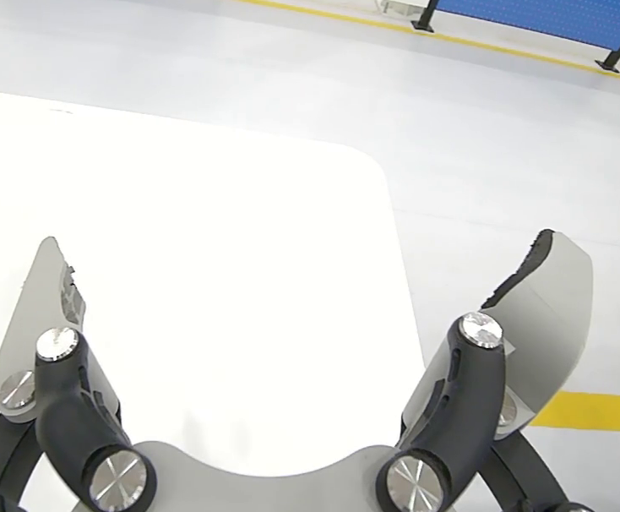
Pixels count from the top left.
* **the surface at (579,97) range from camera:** 96.6 in
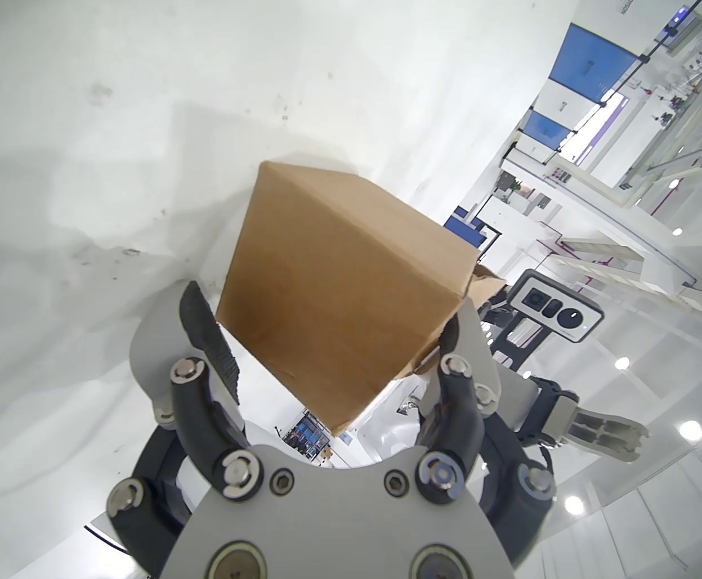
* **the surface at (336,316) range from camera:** 3.9 in
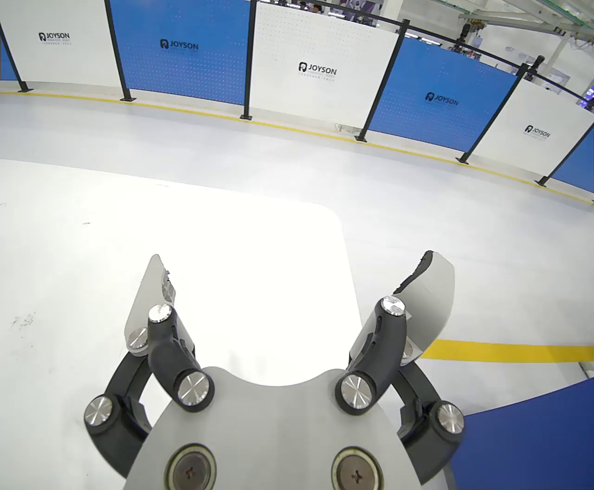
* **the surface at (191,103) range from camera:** 99.3 in
